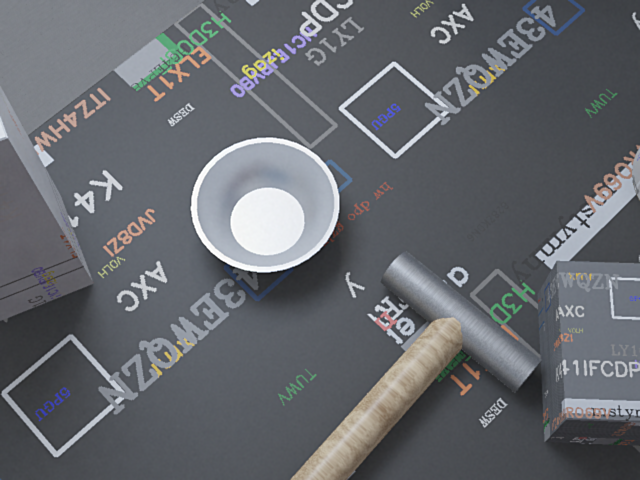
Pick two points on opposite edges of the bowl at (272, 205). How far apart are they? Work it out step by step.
Physical span ≈ 9.5 cm
Opposite edges: (192, 205), (338, 205)
Span in pixels = 338 - 192 = 146 px
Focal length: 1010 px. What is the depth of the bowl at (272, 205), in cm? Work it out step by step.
Distance = focal length * physical span / span in pixels = 1010 * 9.5 / 146 = 65.7 cm
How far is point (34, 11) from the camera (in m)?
1.720
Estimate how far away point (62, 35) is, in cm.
170.0
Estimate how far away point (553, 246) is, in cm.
67.8
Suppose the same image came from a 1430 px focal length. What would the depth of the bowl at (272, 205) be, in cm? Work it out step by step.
Distance = focal length * physical span / span in pixels = 1430 * 9.5 / 146 = 93.0 cm
